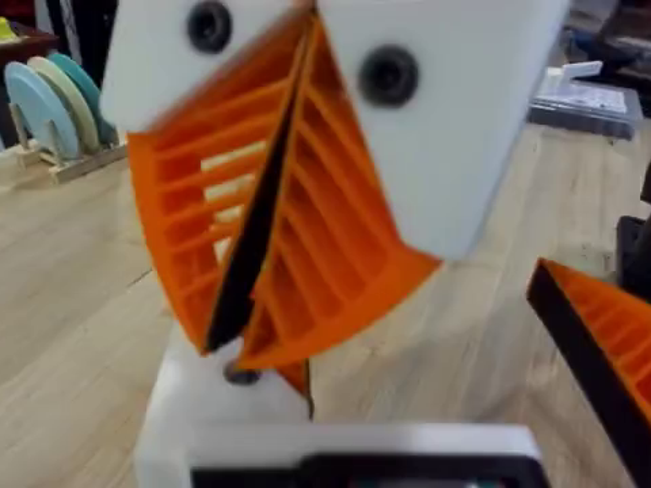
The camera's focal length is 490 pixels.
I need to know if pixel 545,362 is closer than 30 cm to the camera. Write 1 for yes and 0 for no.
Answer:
0
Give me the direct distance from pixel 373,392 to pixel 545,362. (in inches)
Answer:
Roughly 5.5 in.
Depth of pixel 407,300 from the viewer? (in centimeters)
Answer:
Pixel 407,300 sits about 43.3 cm away.
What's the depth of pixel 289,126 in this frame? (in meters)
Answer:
0.119 m or so.
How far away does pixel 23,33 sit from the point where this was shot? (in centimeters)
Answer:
Close to 139.7 cm.
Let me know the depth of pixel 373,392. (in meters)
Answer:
I'd say 0.350 m.
